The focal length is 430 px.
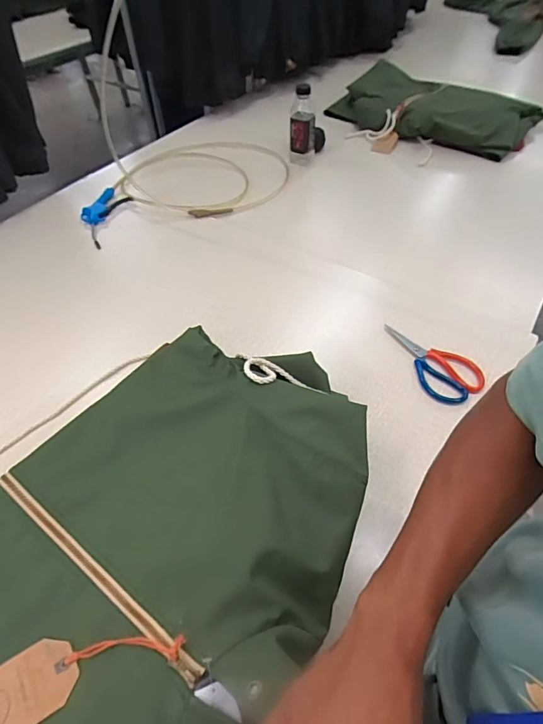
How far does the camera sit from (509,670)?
27.8 centimetres

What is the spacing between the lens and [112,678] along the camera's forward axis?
38.9cm

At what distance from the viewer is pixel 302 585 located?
435mm

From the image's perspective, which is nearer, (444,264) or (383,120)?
(383,120)

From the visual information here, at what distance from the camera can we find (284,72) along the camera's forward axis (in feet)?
5.839

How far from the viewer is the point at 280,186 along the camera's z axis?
1.192m

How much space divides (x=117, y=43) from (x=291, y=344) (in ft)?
4.566

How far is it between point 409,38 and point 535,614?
284.0 centimetres

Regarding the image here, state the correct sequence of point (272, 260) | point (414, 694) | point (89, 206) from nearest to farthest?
point (414, 694), point (272, 260), point (89, 206)

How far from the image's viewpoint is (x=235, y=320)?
85.2 centimetres

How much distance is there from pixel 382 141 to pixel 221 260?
0.725 metres

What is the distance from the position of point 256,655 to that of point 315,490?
0.548ft

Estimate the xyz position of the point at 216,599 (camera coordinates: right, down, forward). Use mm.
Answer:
(-53, 229, 418)

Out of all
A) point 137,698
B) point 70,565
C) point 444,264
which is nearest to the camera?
point 137,698

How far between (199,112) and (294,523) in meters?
1.707

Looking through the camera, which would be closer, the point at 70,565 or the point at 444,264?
the point at 70,565

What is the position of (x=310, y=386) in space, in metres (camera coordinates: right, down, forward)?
(0.056, 0.035, 0.621)

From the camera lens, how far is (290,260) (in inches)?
36.79

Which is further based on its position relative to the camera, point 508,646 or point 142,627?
point 142,627

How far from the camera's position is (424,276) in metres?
1.670

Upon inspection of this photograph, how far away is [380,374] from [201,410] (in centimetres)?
34.1

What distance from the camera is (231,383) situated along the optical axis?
567 millimetres

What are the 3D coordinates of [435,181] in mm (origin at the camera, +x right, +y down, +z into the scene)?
(492, -543, 1300)
